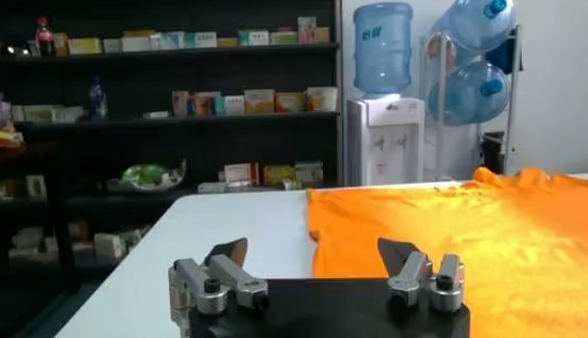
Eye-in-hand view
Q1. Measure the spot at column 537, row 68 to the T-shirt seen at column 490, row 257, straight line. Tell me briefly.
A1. Best guess: 196 cm.

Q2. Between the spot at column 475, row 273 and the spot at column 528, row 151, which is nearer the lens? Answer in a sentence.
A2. The spot at column 475, row 273 is nearer the lens.

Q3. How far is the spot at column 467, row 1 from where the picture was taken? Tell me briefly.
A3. Depth: 144 cm.

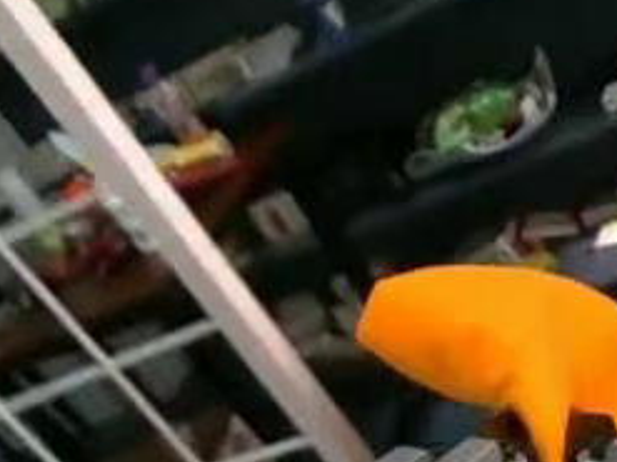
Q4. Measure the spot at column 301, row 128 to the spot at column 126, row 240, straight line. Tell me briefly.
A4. Best guess: 72 cm.

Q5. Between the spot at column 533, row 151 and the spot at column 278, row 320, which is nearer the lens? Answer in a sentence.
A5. The spot at column 533, row 151 is nearer the lens.

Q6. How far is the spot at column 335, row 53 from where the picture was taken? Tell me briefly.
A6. Depth: 170 cm.

